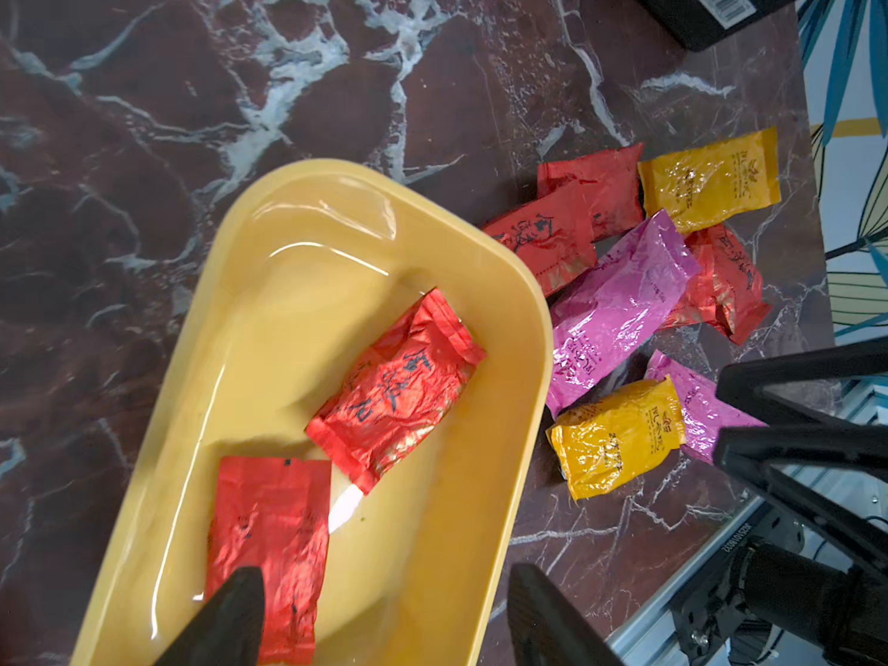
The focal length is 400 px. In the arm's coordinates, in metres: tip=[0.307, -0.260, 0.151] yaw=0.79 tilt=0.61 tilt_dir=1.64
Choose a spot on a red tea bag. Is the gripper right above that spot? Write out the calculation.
Red tea bag: at (269, 533)
Spot straight below the gripper: (288, 458)
Gap right in the picture ≈ -0.011 m
Gap up in the picture ≈ -0.030 m
Picture right, in the arm's axes = (cos(yaw), sin(yaw)) = (cos(0.79), sin(0.79)) = (0.704, 0.710)
Picture up, in the arm's axes = (-sin(yaw), cos(yaw)) = (-0.710, 0.704)
Move = gap right × picture right + gap up × picture up = -0.011 × (0.704, 0.710) + (-0.030) × (-0.710, 0.704) = (0.014, -0.029) m
Goal = tip + move = (0.307, -0.260) + (0.014, -0.029) = (0.321, -0.289) m
Length of the move = √(0.014² + (-0.029)²) = 0.032 m
Lined up (within 0.02 m)? 0.032 ≥ 0.02, so no
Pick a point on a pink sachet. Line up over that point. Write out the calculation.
Pink sachet: at (618, 303)
Spot straight below the gripper: (288, 458)
Gap right in the picture ≈ 0.204 m
Gap up in the picture ≈ 0.077 m
Picture right, in the arm's axes = (cos(yaw), sin(yaw)) = (cos(0.79), sin(0.79)) = (0.704, 0.710)
Picture up, in the arm's axes = (-sin(yaw), cos(yaw)) = (-0.710, 0.704)
Move = gap right × picture right + gap up × picture up = 0.204 × (0.704, 0.710) + 0.077 × (-0.710, 0.704) = (0.089, 0.199) m
Goal = tip + move = (0.307, -0.260) + (0.089, 0.199) = (0.396, -0.061) m
Length of the move = √(0.089² + 0.199²) = 0.218 m
Lined up already (within 0.02 m)? 0.218 ≥ 0.02, so no
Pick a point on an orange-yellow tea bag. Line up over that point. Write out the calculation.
Orange-yellow tea bag: at (716, 182)
Spot straight below the gripper: (288, 458)
Gap right in the picture ≈ 0.313 m
Gap up in the picture ≈ 0.166 m
Picture right, in the arm's axes = (cos(yaw), sin(yaw)) = (cos(0.79), sin(0.79)) = (0.704, 0.710)
Picture up, in the arm's axes = (-sin(yaw), cos(yaw)) = (-0.710, 0.704)
Move = gap right × picture right + gap up × picture up = 0.313 × (0.704, 0.710) + 0.166 × (-0.710, 0.704) = (0.102, 0.339) m
Goal = tip + move = (0.307, -0.260) + (0.102, 0.339) = (0.409, 0.079) m
Length of the move = √(0.102² + 0.339²) = 0.354 m
Lined up already (within 0.02 m)? 0.354 ≥ 0.02, so no
